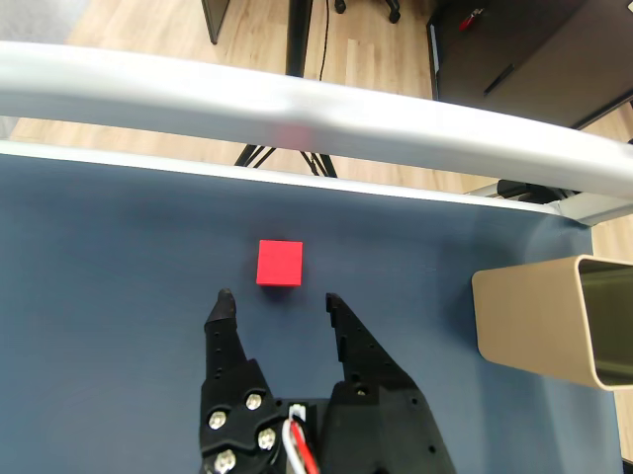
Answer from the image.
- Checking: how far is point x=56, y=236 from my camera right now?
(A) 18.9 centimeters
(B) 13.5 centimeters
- A
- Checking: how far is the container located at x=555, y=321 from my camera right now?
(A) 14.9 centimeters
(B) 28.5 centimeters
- A
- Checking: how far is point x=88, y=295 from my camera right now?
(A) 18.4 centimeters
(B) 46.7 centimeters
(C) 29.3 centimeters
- A
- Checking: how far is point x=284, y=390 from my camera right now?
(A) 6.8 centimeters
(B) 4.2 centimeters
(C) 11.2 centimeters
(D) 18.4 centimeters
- D
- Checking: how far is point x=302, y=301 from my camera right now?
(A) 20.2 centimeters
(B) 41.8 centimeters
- A
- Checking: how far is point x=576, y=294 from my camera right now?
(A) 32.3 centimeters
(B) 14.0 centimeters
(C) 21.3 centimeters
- B
